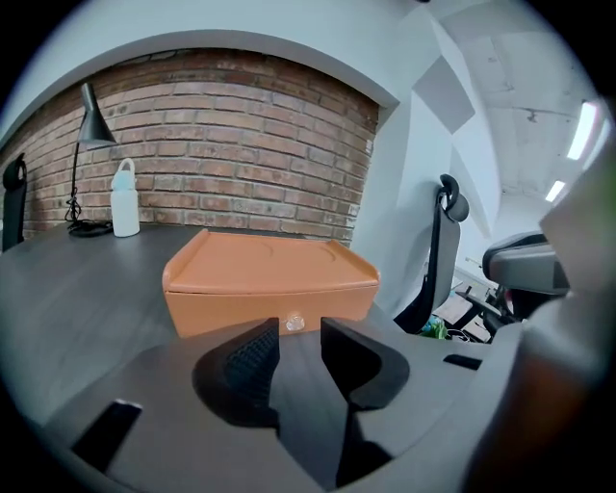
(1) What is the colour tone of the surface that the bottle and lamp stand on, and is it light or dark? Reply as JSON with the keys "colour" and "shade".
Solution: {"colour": "grey", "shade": "dark"}
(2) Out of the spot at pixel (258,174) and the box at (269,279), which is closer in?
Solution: The box at (269,279).
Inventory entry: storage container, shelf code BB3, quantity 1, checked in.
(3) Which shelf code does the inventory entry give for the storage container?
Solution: The shelf code given is BB3.
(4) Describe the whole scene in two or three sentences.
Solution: An orange box with a small pale knob on its front sits on a dark tabletop, with a black gripper in front of it. Behind it is a brick wall, with a dark desk lamp and a white bottle to the left. On the right, a white-walled room with bright ceiling lights can be seen.
